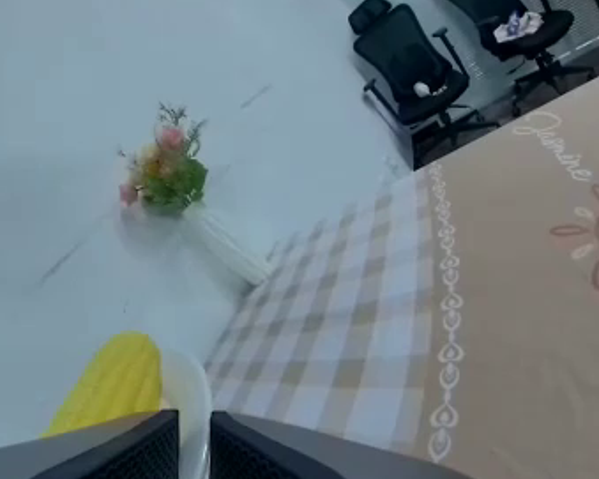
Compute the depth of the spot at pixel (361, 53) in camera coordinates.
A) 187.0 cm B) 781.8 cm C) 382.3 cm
A

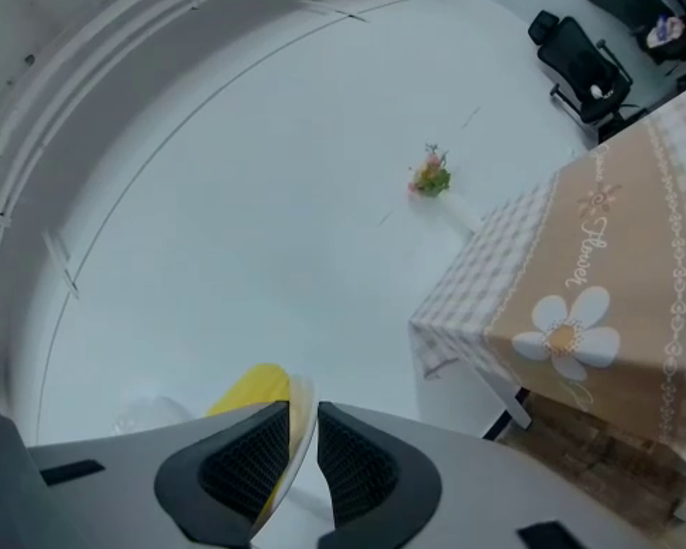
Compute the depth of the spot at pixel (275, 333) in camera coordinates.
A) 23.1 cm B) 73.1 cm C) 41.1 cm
B

